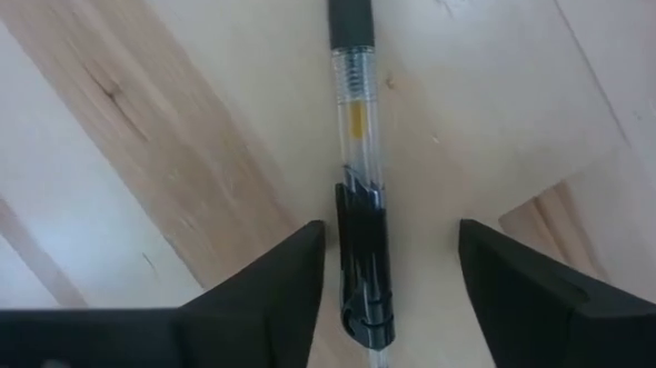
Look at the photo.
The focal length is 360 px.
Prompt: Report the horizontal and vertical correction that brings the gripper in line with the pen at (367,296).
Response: Left 0.3 inches, then down 0.6 inches.

